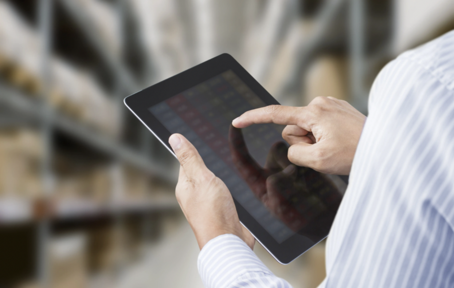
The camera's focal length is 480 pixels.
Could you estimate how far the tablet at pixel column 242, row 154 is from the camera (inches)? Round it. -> 19 inches
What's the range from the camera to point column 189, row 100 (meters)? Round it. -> 0.50 meters
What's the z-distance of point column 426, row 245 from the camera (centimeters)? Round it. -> 32 centimeters
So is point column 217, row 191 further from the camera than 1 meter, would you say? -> no
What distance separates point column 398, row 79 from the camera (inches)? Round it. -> 13 inches
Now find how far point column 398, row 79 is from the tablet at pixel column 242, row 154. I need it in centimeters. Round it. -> 20 centimeters
